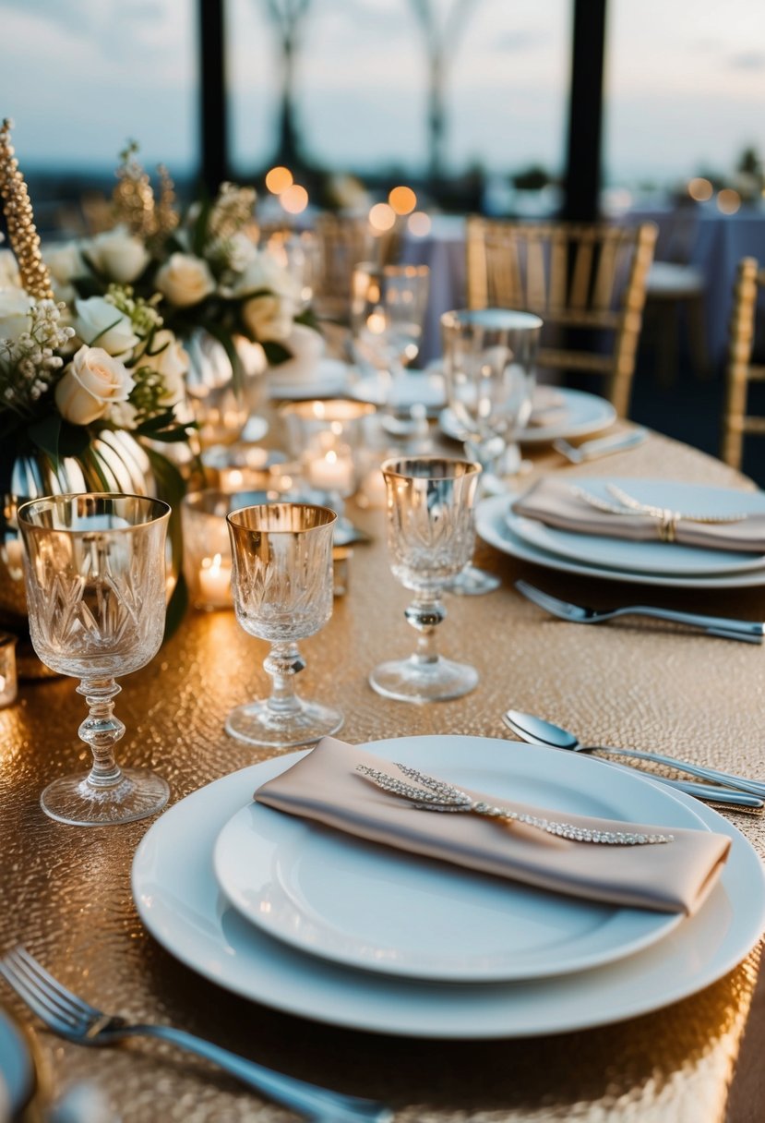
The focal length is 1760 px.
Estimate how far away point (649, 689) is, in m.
0.990
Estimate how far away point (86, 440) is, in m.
0.990
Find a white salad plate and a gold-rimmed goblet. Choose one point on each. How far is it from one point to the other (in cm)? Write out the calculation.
White salad plate: pixel (438, 895), depth: about 75.6 cm
Gold-rimmed goblet: pixel (97, 630), depth: about 84.0 cm
Offset across the image: about 19.5 cm
Depth offset = 84.0 - 75.6 = 8.4 cm
Straight-line distance = sqrt(offset across the image^2 + depth offset^2) = sqrt(19.5^2 + 8.4^2) = 21.2 cm
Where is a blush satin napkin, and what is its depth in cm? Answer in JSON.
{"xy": [496, 838], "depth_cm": 77.3}
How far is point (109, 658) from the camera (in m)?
0.847
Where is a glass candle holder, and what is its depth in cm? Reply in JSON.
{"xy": [212, 542], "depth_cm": 108.9}
